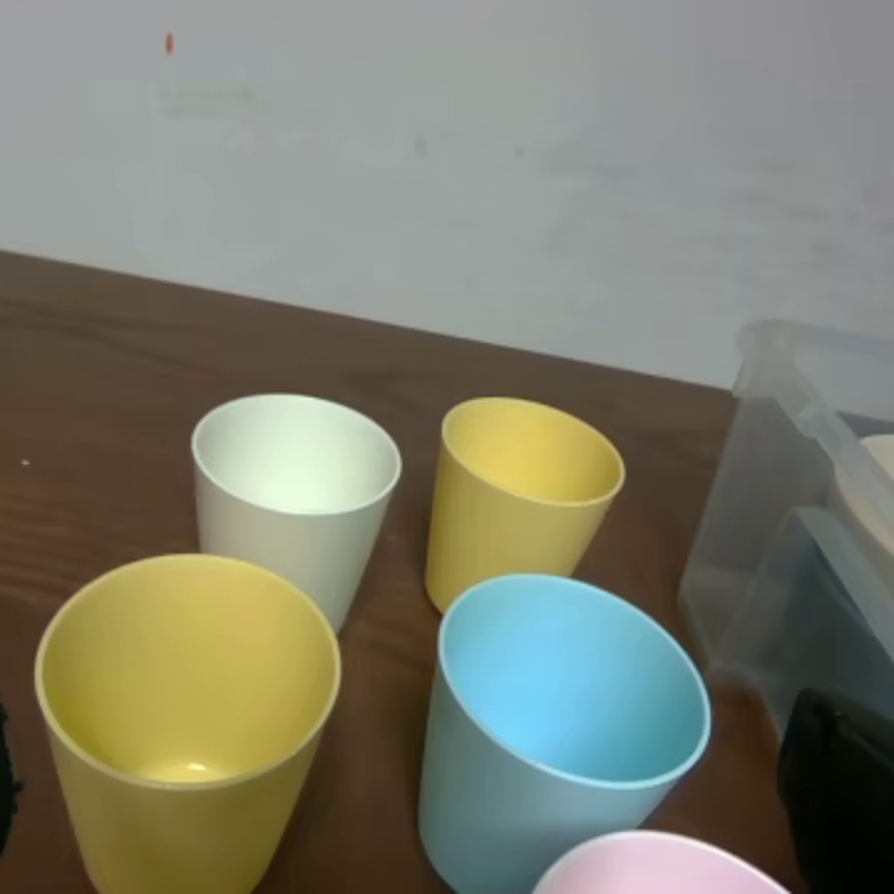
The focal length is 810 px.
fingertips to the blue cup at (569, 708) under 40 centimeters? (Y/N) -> Y
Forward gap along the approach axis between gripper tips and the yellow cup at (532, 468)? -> Around 24.7 centimeters forward.
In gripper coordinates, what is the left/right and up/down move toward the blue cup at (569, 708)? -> To line the gripper up with the blue cup at (569, 708) in its own frame, it should move 6.4 centimeters right and 12.6 centimeters down.
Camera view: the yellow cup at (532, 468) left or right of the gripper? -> I'm going with right.
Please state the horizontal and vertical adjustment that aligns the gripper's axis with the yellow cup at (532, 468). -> Move the gripper 6.8 centimeters right and 9.3 centimeters down.
